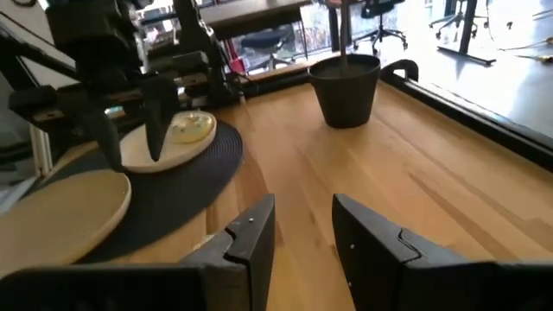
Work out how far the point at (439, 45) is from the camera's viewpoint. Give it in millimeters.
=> 3333
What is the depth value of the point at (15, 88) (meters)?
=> 0.552
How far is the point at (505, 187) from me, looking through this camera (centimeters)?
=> 32.0
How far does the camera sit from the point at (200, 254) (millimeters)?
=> 62
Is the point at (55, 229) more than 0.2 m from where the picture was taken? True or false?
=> True.
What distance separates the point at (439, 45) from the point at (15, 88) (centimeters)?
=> 387.7
